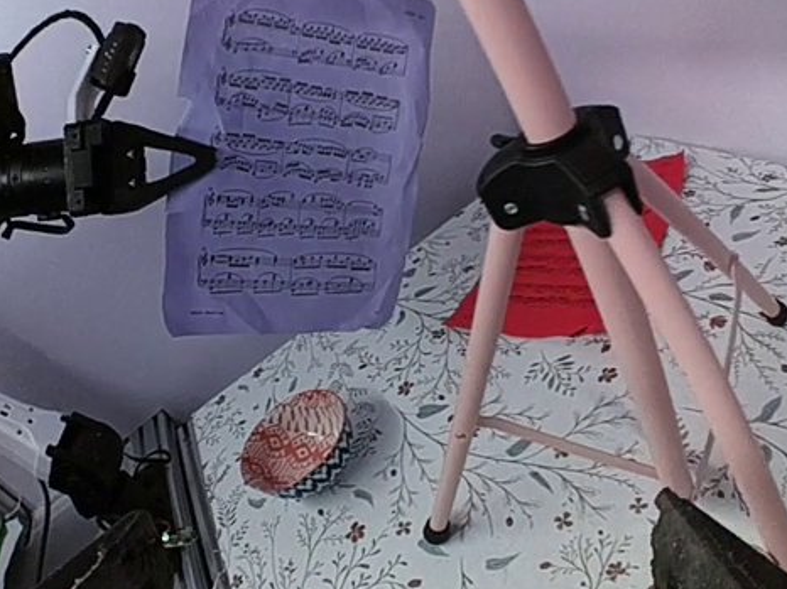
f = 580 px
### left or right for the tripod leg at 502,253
right

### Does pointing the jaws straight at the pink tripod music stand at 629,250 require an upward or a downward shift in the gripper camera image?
up

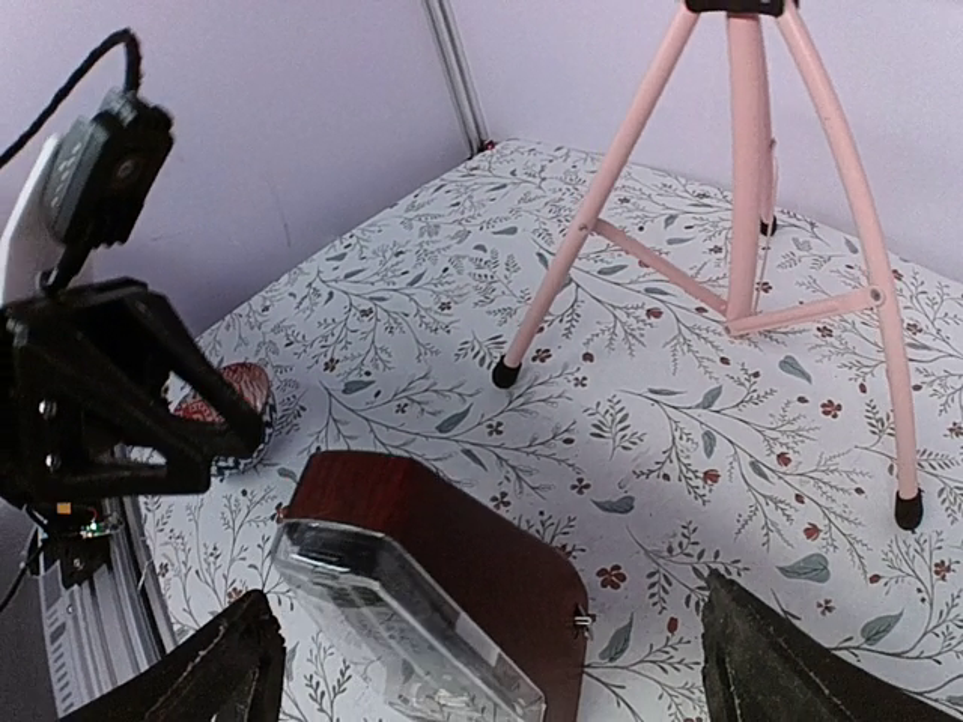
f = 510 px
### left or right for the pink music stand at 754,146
right

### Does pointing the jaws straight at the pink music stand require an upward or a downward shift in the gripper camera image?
up

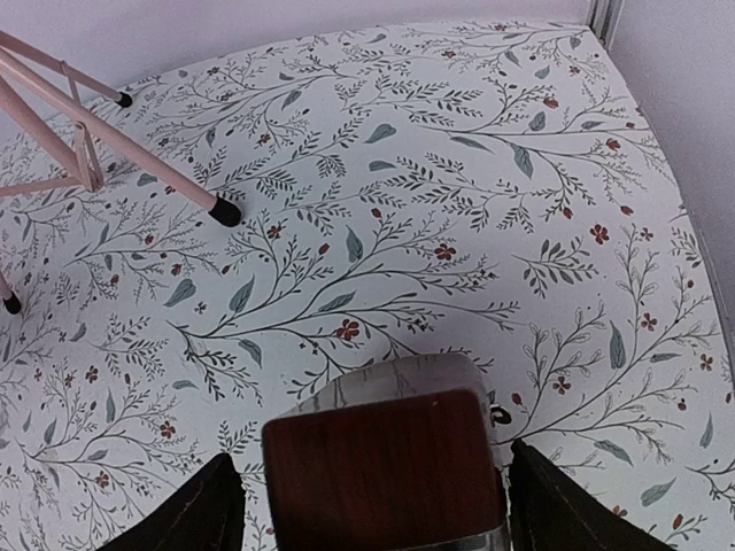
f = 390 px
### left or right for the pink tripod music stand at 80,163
left

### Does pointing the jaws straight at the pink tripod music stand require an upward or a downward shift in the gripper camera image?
up

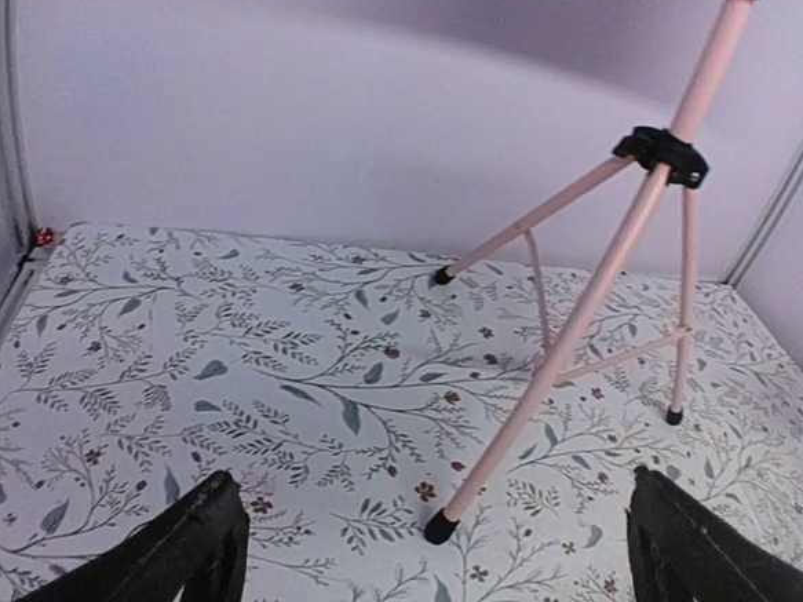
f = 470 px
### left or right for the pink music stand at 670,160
right

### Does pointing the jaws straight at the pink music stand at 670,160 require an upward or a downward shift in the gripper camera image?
up

